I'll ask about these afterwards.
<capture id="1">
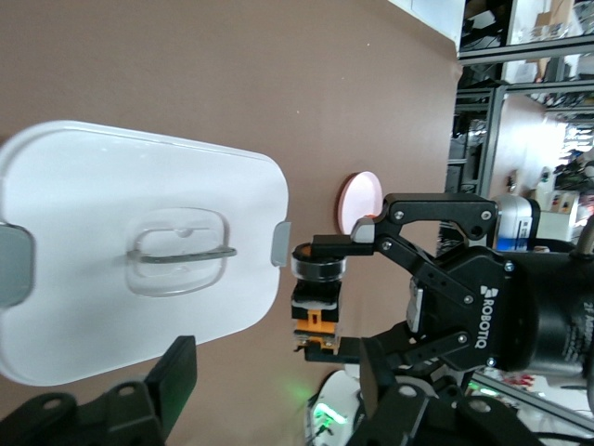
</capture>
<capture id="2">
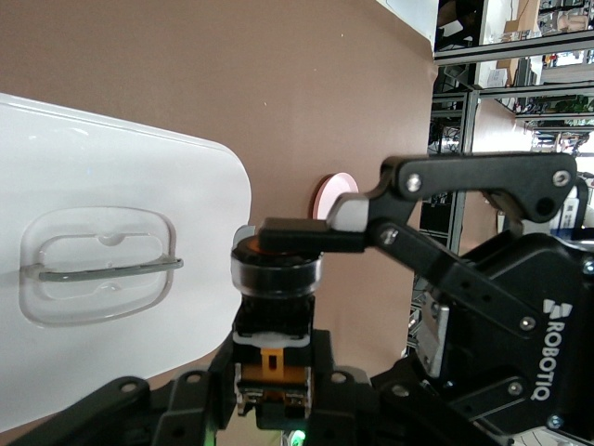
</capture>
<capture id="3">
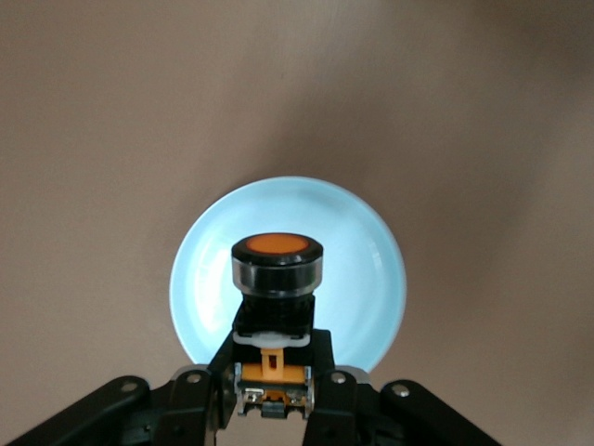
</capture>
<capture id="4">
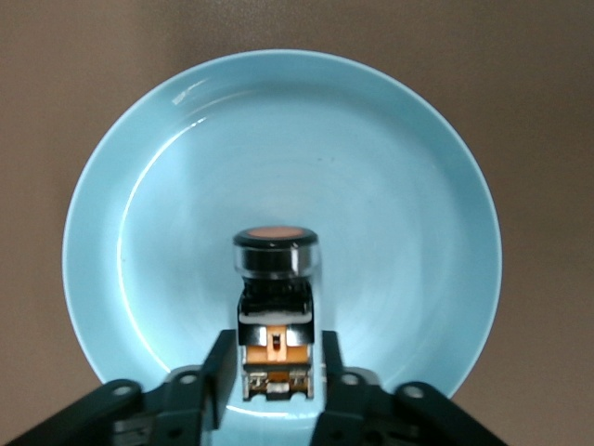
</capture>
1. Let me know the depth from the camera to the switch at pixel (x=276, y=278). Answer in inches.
about 5.2 in
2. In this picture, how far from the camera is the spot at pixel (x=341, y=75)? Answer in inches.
about 5.7 in
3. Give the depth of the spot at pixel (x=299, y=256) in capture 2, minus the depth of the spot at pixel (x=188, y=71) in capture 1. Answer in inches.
-15.5 in
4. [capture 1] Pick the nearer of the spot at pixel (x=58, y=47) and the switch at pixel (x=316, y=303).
the switch at pixel (x=316, y=303)
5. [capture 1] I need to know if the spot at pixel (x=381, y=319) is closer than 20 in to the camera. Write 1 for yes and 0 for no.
0
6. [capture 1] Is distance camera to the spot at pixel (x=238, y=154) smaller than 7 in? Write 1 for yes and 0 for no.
0
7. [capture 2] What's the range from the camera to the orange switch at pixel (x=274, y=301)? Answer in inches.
about 4.9 in
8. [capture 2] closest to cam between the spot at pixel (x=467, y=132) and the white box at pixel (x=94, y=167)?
the white box at pixel (x=94, y=167)
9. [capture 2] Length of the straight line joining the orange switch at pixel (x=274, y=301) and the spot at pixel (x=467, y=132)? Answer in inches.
about 77.9 in
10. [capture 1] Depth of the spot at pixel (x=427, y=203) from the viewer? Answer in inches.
about 7.2 in
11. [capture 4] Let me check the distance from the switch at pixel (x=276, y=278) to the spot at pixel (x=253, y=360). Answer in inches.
about 1.3 in
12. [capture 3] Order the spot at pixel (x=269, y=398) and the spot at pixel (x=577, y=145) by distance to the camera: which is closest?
the spot at pixel (x=269, y=398)
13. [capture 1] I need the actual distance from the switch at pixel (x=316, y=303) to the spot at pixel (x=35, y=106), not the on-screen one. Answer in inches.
about 15.6 in
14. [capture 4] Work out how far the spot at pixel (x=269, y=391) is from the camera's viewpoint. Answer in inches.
about 5.4 in
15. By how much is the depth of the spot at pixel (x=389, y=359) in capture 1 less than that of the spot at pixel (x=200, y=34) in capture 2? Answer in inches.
11.5 in
